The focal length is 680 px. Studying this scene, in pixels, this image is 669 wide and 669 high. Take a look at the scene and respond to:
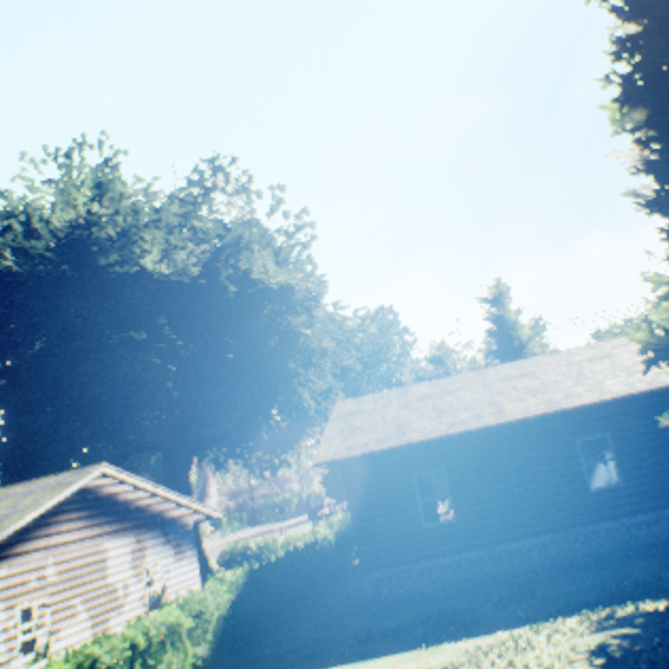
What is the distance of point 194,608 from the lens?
18150 millimetres

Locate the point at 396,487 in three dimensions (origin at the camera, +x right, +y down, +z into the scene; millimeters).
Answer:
(1985, 4590, 20775)

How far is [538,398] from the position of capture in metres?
20.4

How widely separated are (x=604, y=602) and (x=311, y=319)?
23195 millimetres

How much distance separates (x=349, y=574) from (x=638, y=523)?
13509 mm

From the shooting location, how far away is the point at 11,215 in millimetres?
36759

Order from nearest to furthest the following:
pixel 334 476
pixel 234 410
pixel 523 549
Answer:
pixel 523 549 → pixel 234 410 → pixel 334 476

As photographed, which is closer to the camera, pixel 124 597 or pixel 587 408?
pixel 587 408

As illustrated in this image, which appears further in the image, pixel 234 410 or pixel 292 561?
pixel 234 410

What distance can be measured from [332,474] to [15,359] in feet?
163

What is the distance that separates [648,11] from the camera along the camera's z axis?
1878 cm

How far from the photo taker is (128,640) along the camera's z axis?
15130mm

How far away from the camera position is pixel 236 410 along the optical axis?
4126 centimetres

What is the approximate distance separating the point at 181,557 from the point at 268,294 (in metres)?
14.7

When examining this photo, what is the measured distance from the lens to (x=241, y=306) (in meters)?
35.0

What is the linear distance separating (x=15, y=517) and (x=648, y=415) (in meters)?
17.5

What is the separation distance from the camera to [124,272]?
1233 inches

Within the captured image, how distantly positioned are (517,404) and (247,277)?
19.4 m

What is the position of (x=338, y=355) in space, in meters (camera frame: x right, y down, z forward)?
(0.44, 1.08, 37.18)

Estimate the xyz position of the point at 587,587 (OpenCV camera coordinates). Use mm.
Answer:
(6514, 6409, 17102)

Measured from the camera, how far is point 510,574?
19.8 m

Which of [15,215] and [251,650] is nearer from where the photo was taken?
[251,650]

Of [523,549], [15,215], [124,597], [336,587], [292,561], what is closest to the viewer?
[523,549]
